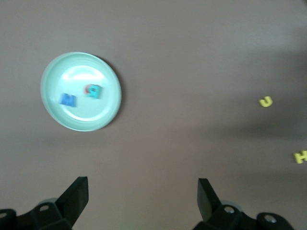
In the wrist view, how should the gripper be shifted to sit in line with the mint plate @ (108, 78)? 10.8 centimetres to the left and 13.2 centimetres up
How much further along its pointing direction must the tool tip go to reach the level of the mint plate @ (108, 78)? 32.0 centimetres
